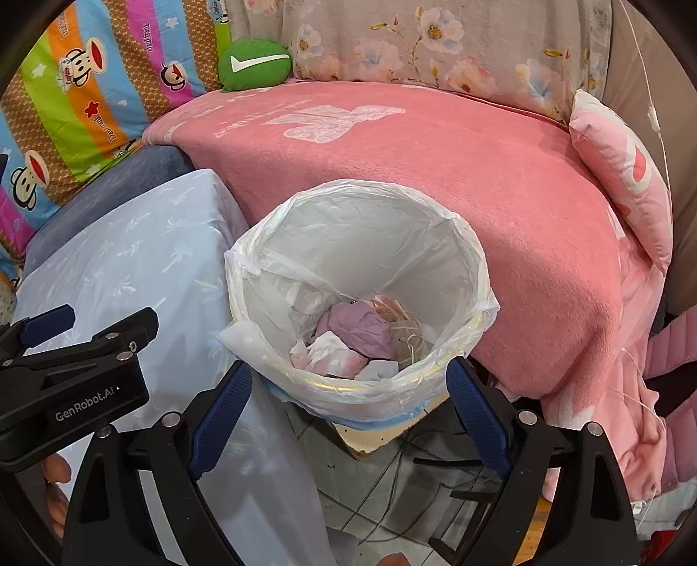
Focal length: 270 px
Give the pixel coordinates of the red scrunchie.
no red scrunchie in view
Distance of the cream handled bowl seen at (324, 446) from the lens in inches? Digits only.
not in the image
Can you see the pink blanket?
yes
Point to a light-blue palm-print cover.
(130, 261)
